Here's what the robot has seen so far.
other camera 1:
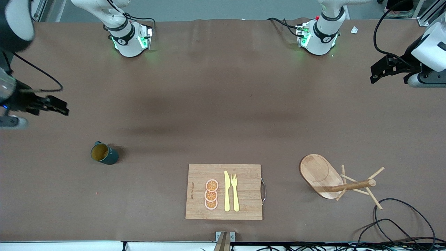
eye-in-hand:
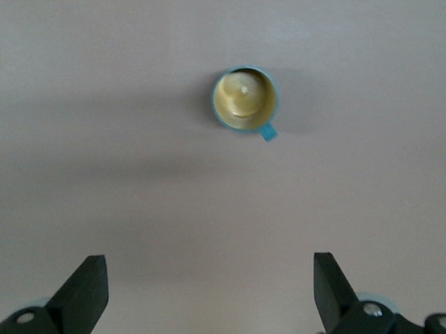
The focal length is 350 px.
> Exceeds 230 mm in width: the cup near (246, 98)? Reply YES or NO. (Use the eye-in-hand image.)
NO
